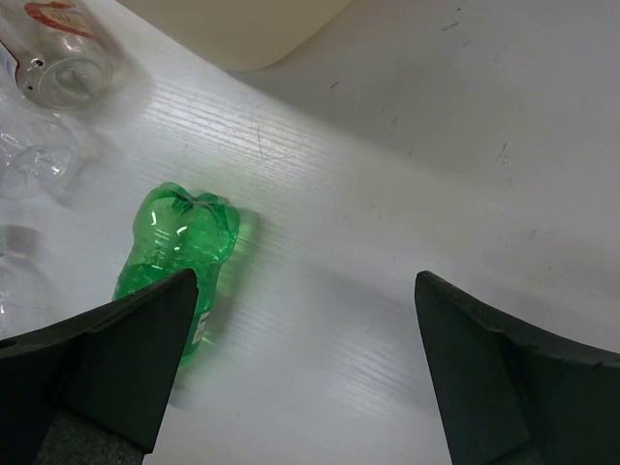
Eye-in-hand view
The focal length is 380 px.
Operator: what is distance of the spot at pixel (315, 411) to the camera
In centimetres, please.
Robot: approx. 27.2 cm
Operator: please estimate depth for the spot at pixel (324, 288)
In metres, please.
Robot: approx. 0.263 m
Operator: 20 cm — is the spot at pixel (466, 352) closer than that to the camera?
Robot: yes
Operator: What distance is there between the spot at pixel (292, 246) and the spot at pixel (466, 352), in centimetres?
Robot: approx. 17.7 cm
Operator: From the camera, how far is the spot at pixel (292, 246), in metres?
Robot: approx. 0.264 m
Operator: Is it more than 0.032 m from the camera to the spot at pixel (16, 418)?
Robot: yes
